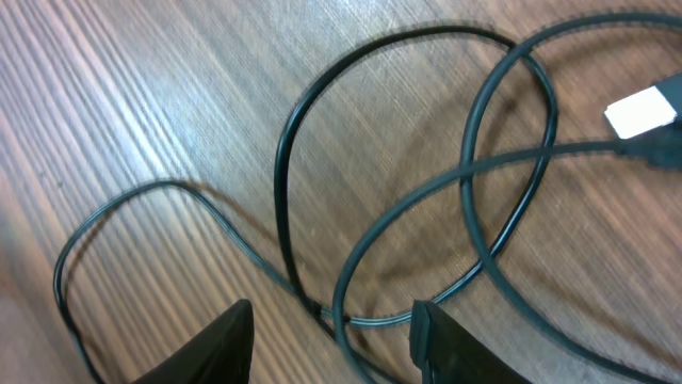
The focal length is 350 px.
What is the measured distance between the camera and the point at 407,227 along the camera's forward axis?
0.135m

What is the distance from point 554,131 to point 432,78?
4.6cm

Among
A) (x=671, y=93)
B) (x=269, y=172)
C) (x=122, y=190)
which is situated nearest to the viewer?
(x=671, y=93)

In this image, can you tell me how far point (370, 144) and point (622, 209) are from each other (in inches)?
3.48

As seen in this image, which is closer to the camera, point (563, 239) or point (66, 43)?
point (563, 239)

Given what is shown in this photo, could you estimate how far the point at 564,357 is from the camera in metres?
0.123

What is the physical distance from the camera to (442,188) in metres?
0.128

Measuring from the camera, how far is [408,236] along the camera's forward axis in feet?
0.442

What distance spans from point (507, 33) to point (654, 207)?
75 millimetres

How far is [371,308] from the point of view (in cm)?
14.2

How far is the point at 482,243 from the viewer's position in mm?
124

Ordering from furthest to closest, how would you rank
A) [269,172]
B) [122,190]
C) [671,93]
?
1. [122,190]
2. [269,172]
3. [671,93]

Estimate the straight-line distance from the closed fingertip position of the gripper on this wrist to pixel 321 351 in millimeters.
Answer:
66

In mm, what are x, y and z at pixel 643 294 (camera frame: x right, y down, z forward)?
(102, 35, 114)

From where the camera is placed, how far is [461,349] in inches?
2.62

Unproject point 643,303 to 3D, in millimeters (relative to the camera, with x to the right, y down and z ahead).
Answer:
(102, 38, 114)

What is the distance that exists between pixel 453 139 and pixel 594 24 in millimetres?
55

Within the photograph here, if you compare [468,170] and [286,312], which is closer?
[468,170]

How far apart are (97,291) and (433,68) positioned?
202 millimetres

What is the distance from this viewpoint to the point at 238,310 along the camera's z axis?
83mm

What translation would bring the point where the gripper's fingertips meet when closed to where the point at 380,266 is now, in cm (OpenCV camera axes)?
(1.8, -0.5, 4.4)

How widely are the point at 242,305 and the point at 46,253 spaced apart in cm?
17.7

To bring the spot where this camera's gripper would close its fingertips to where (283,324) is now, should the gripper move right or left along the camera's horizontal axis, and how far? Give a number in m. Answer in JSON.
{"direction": "left", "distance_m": 0.024}

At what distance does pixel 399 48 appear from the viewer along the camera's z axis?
130 millimetres

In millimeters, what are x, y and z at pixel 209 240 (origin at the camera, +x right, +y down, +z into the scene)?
(-60, 23, 161)

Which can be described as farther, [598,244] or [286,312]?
[286,312]

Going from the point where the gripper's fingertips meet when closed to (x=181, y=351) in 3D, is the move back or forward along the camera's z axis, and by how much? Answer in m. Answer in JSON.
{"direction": "back", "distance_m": 0.030}
